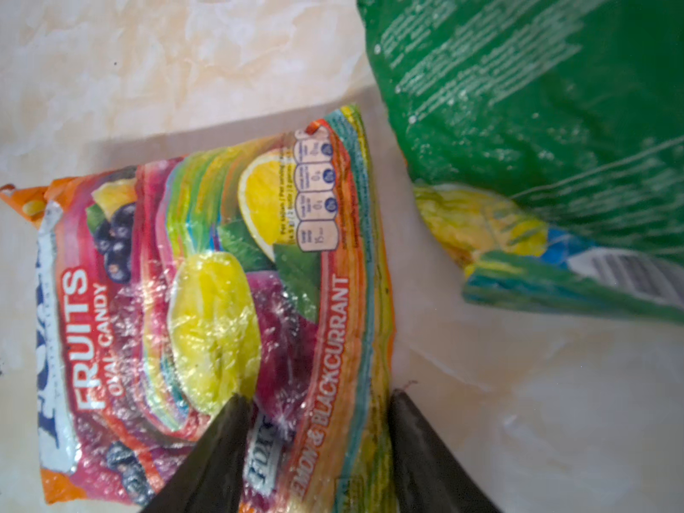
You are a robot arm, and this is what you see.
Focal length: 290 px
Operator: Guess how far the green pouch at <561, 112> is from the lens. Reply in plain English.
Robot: It's about 6.8 cm away.
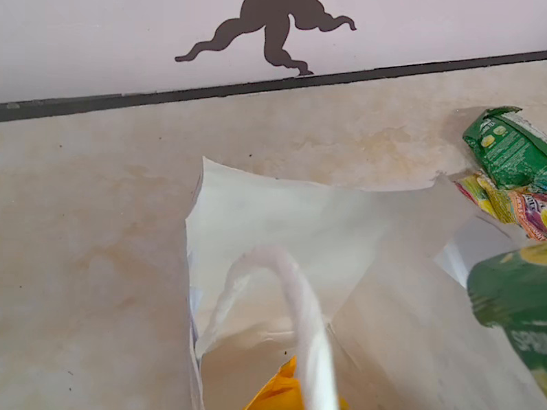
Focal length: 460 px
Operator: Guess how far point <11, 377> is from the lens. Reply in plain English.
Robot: It's about 38.0 cm away.
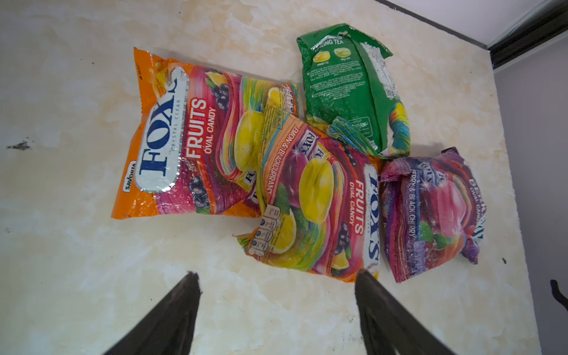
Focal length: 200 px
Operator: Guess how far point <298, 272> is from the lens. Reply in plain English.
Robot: It's about 19.0 cm away.
